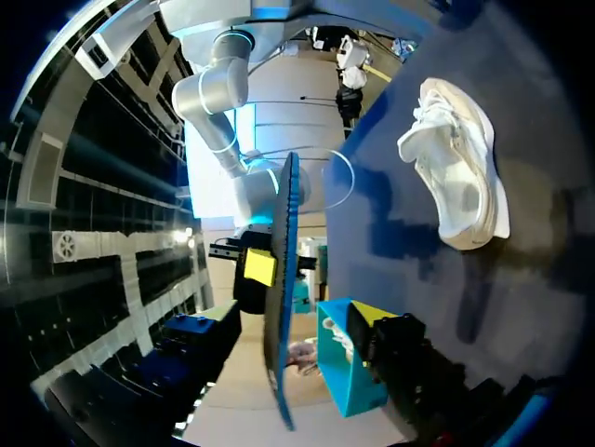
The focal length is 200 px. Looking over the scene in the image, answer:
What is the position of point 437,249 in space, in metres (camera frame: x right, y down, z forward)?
(0.277, 0.041, 0.311)

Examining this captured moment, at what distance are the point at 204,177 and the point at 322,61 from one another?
2.270 m

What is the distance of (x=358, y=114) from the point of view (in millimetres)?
2020

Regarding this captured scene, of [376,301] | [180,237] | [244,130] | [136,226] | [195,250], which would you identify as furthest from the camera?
[195,250]

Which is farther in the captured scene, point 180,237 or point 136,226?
point 180,237

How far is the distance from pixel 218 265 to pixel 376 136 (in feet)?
7.746

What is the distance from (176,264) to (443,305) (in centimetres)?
618.4

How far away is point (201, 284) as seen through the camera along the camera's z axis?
19.659 feet

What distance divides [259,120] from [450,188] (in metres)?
2.332

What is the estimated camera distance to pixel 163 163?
432.9cm

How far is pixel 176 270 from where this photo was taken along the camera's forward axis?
4.996 meters

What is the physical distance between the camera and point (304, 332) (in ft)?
8.256

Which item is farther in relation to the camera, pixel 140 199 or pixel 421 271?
pixel 140 199

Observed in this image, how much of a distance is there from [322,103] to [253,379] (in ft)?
11.438

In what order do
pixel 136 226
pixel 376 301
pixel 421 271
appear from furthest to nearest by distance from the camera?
pixel 136 226 → pixel 376 301 → pixel 421 271

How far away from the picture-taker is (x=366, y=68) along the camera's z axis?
1.577m

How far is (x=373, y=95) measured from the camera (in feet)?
5.310

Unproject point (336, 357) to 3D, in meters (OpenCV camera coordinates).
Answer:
(0.178, 0.567, 0.718)

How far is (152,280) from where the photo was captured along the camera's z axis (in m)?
3.905

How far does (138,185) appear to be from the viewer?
11.374ft

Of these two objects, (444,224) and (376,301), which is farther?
(376,301)

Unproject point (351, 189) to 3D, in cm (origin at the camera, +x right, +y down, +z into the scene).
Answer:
(21.6, -14.8, 72.5)

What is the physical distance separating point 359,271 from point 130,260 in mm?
4748
